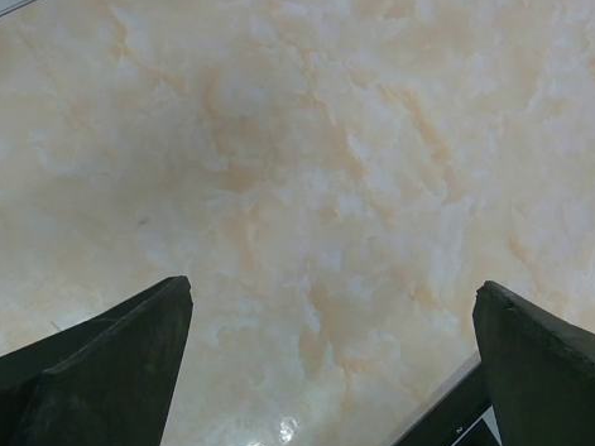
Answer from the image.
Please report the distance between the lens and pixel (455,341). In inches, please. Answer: 11.3 in
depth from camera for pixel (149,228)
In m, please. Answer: 0.239 m
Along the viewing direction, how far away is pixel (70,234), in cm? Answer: 22.9 cm
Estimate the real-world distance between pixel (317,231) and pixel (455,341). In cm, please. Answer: 10.9 cm
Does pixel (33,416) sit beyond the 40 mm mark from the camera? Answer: yep
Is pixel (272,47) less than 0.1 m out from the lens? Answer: nope
